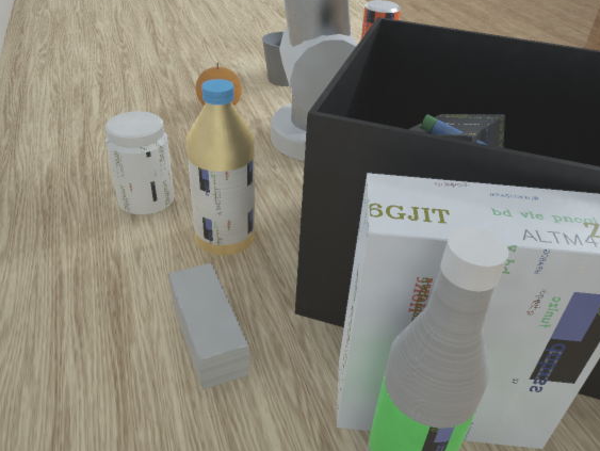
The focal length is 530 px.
Q1. Between the box located at column 532, row 307 and the block located at column 209, row 326, which is nearer the lens? Answer in JSON.
A1. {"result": "box"}

Q2. quick check: the spot at column 398, row 86 or the bottle located at column 438, row 366 closer to cam? Answer in JSON.
A2. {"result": "bottle located at column 438, row 366"}

Q3. From where this photo was taken, how far away is the spot at column 515, row 373 in cm? Roughly is fine. Answer in JSON.
A3. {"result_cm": 38}

Q4. Quick check: how far is the box located at column 532, row 307 from the block located at column 209, row 326 in cm? Roughly is fine. Answer in JSON.
A4. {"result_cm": 26}

Q5. How far does the spot at column 451, row 143 sit from the spot at column 398, row 86 in cm? Roughly is fine. Answer in JSON.
A5. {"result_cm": 27}

Q6. Need depth of the spot at column 524, row 361 from the camera. In cm, please. Roughly is fine. Answer in JSON.
A6. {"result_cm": 37}

Q7. What distance is there between the bottle located at column 438, row 366 and the spot at column 515, row 373 in cm? Roughly is fine. Answer in JSON.
A7. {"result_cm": 11}

Q8. Judging from the image, how far is the spot at column 515, row 115 from the spot at column 279, row 337 in cm? Roughly is fine. Answer in JSON.
A8. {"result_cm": 36}

